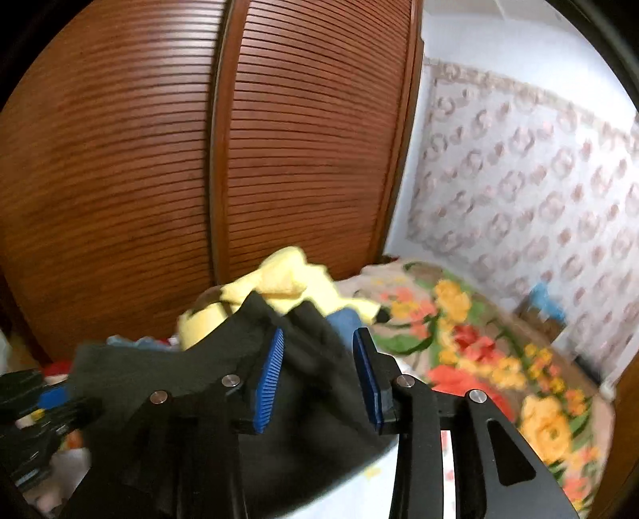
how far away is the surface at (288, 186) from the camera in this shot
around 792 millimetres
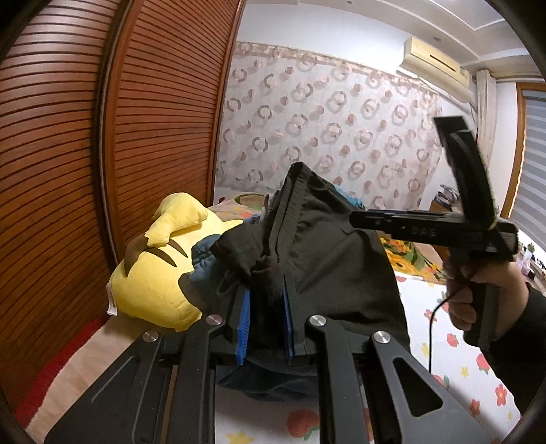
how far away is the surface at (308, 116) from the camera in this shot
around 1704 millimetres
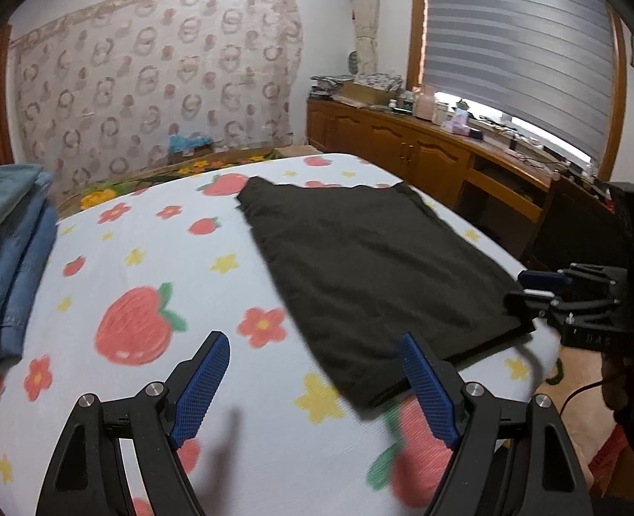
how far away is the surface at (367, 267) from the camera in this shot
around 225 millimetres
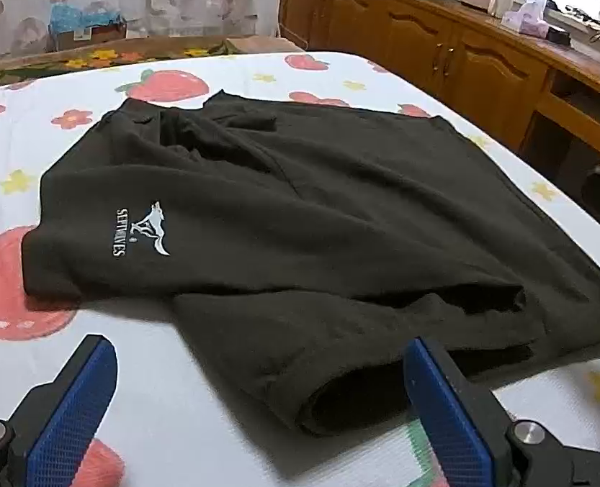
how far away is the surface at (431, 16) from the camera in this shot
around 1428 millimetres
